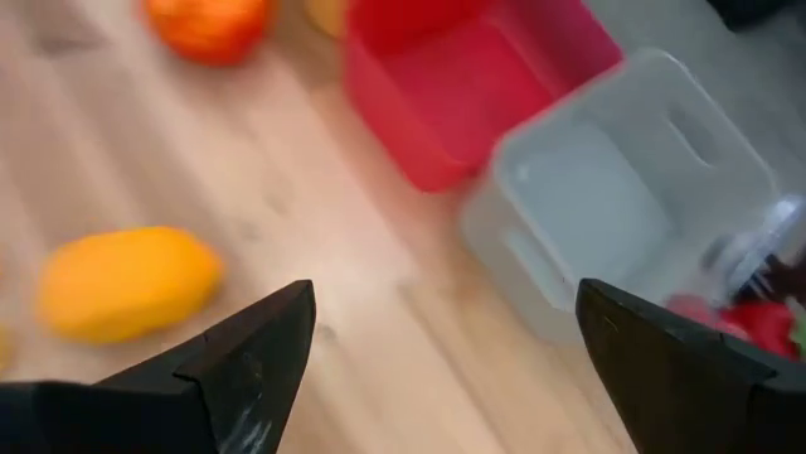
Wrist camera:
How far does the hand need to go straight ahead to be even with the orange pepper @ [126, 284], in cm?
6.5
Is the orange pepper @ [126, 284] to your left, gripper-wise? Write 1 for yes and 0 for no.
1
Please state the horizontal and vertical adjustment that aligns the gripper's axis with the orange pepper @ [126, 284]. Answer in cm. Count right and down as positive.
(-13.7, 3.1)
